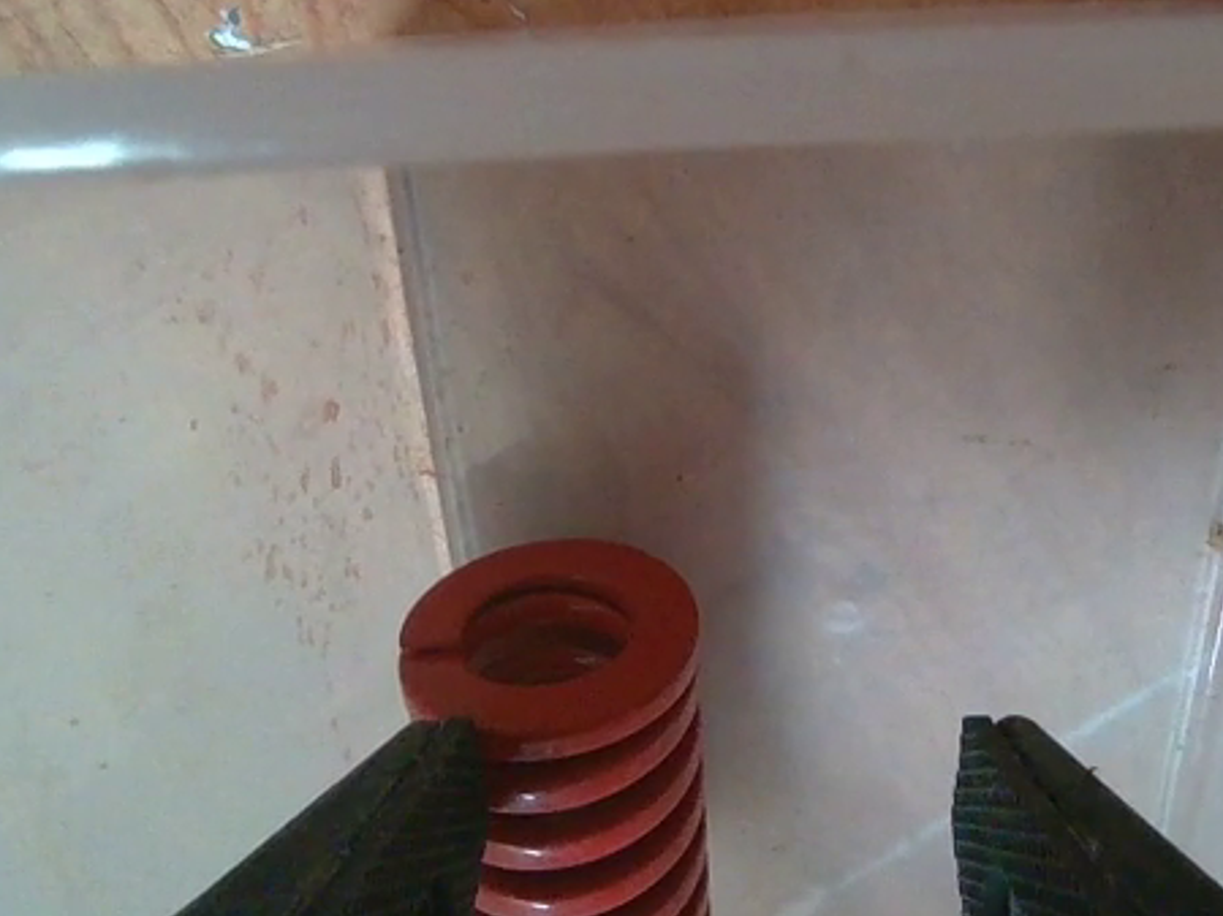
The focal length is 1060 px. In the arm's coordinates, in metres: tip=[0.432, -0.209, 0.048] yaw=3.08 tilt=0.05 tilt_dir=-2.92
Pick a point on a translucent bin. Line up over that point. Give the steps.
Translucent bin: pixel (1077, 371)
Going straight down, the gripper lands at: (710, 702)
Error right in the image ≈ 0.041 m
Error up in the image ≈ 0.026 m
Image right, in the arm's axes = (cos(yaw), sin(yaw)) = (cos(3.08), sin(3.08)) = (-0.998, 0.062)
Image up, in the arm's axes = (-sin(yaw), cos(yaw)) = (-0.062, -0.998)
Move = error right × image right + error up × image up = 0.041 × (-0.998, 0.062) + 0.026 × (-0.062, -0.998) = (-0.043, -0.023) m
Target = tip + move = (0.432, -0.209) + (-0.043, -0.023) = (0.389, -0.232) m
Length of the move = √((-0.043)² + (-0.023)²) = 0.049 m
Lined up before the move (within 0.02 m)? 0.049 ≥ 0.02, so no
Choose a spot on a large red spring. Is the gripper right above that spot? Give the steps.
Large red spring: pixel (558, 642)
Going straight down, the gripper lands at: (710, 702)
Error right in the image ≈ -0.016 m
Error up in the image ≈ 0.002 m
Image right, in the arm's axes = (cos(yaw), sin(yaw)) = (cos(3.08), sin(3.08)) = (-0.998, 0.062)
Image up, in the arm's axes = (-sin(yaw), cos(yaw)) = (-0.062, -0.998)
Move = error right × image right + error up × image up = -0.016 × (-0.998, 0.062) + 0.002 × (-0.062, -0.998) = (0.016, -0.003) m
Target = tip + move = (0.432, -0.209) + (0.016, -0.003) = (0.448, -0.212) m
Length of the move = √(0.016² + (-0.003)²) = 0.016 m
Lined up (within 0.02 m)? 0.016 < 0.02, so yes
